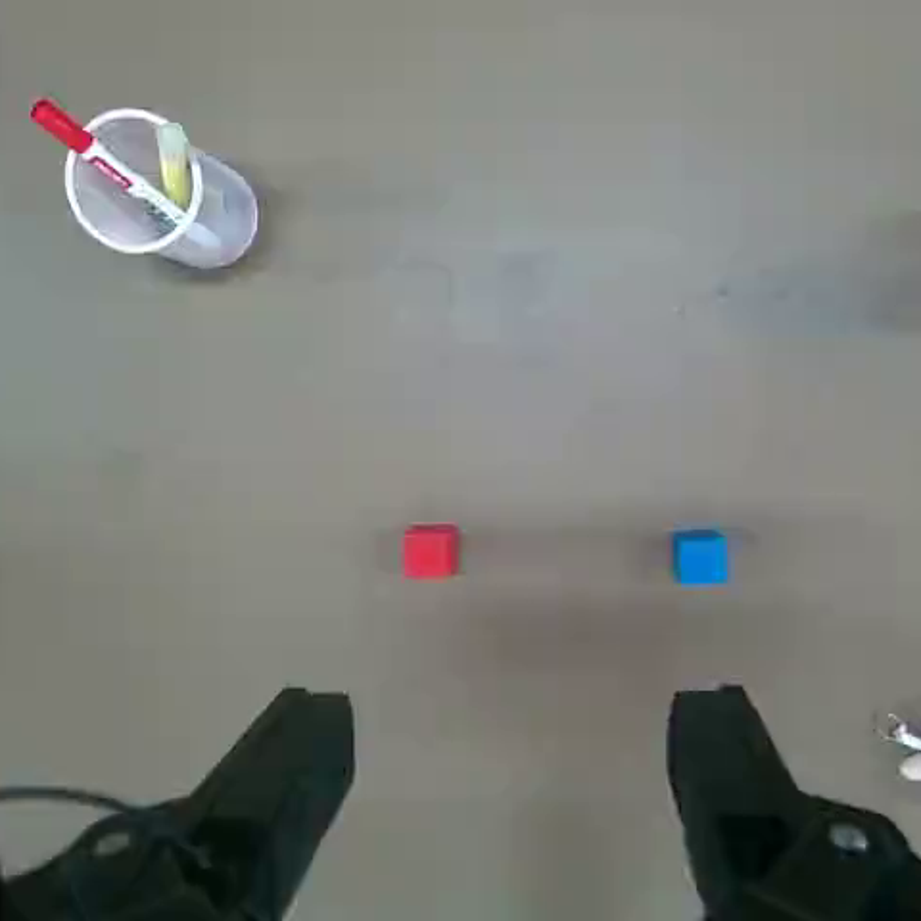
Is the blue block seen at <701, 551> small enough across to fit a 60 mm opening? Answer: Yes
To grasp the red block seen at <432, 545>, what opening width is needed? Give it in mm. Answer: Approx. 41 mm
